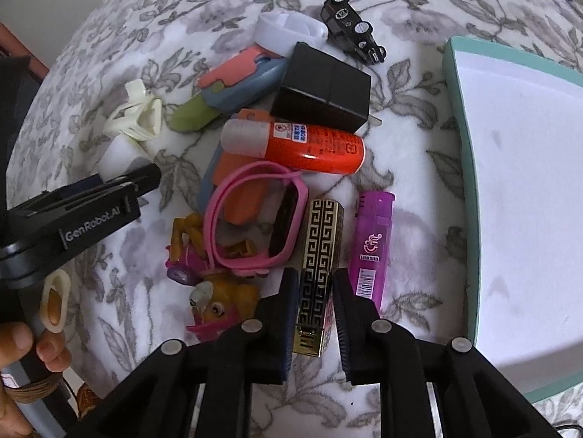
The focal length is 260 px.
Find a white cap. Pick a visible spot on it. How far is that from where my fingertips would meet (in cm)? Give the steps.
Where the fingertips would meet: pixel (313, 278), depth: about 12.9 cm
White cap: pixel (242, 137), depth: about 12.7 cm
Ahead = object depth - fingertip depth = 12.7 - 12.9 = -0.2 cm
Right of the fingertips: about -3.6 cm
Down from the fingertips: about -7.1 cm
Distance = sqrt(ahead^2 + right^2 + down^2) = sqrt((-0.2)^2 + (-3.6)^2 + (-7.1)^2) = 8.0 cm
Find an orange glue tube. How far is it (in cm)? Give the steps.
Position in the image: (293, 144)
Opposite edges: (220, 137), (364, 154)
Span in pixels = sqrt((364 - 220)^2 + (154 - 137)^2) = 145 px
Physical span: about 7.7 cm
Distance = focal length * physical span / span in pixels = 260 * 7.7 / 145 = 13.8 cm
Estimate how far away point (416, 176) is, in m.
0.148
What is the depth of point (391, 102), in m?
0.161
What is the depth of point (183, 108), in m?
0.173
